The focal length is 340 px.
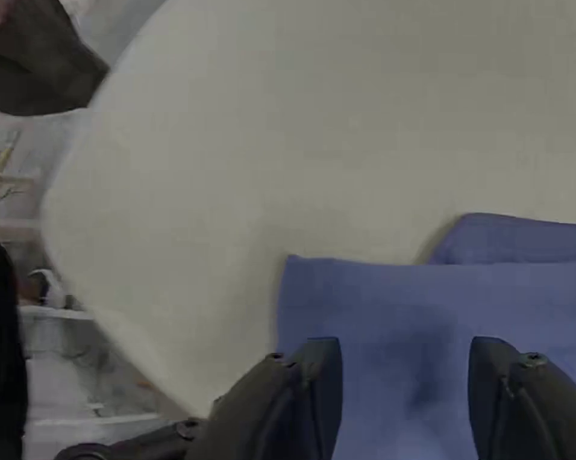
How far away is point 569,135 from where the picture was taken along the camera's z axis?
6.60 inches

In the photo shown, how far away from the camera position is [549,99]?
0.177m

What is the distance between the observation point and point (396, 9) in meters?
0.242

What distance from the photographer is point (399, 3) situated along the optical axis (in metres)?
0.243

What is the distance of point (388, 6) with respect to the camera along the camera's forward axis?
247 mm

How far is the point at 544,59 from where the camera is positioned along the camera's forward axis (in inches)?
7.14
